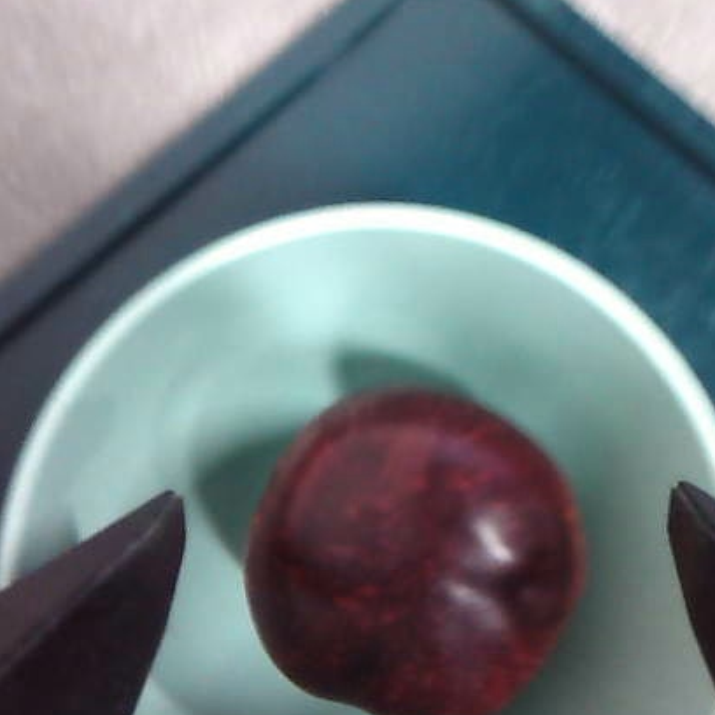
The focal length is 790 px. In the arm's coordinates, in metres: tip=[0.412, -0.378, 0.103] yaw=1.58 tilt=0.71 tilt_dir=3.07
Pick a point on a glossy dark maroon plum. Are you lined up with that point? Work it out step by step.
Glossy dark maroon plum: at (414, 558)
Where the gripper would land if lowered straight down: (432, 516)
Gap right in the image ~ -0.003 m
Gap up in the image ~ -0.007 m
Image right, in the arm's axes = (cos(yaw), sin(yaw)) = (cos(1.58), sin(1.58)) = (-0.009, 1.000)
Image up, in the arm's axes = (-sin(yaw), cos(yaw)) = (-1.000, -0.009)
Move = gap right * image right + gap up * image up = -0.003 * (-0.009, 1.000) + (-0.007) * (-1.000, -0.009) = (0.007, -0.003) m
Goal = tip + move = (0.412, -0.378) + (0.007, -0.003) = (0.419, -0.381) m
Distance to move = sqrt(0.007**2 + (-0.003)**2) = 0.008 m
Lined up (within 0.02 m)? 0.008 < 0.02, so yes
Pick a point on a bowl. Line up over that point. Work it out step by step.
Bowl: at (305, 309)
Where the gripper would land if lowered straight down: (432, 516)
Gap right in the image ~ -0.026 m
Gap up in the image ~ 0.047 m
Image right, in the arm's axes = (cos(yaw), sin(yaw)) = (cos(1.58), sin(1.58)) = (-0.009, 1.000)
Image up, in the arm's axes = (-sin(yaw), cos(yaw)) = (-1.000, -0.009)
Move = gap right * image right + gap up * image up = -0.026 * (-0.009, 1.000) + 0.047 * (-1.000, -0.009) = (-0.047, -0.026) m
Goal = tip + move = (0.412, -0.378) + (-0.047, -0.026) = (0.365, -0.404) m
Distance to move = sqrt((-0.047)**2 + (-0.026)**2) = 0.054 m
Already lined up (within 0.02 m)? 0.054 >= 0.02, so no
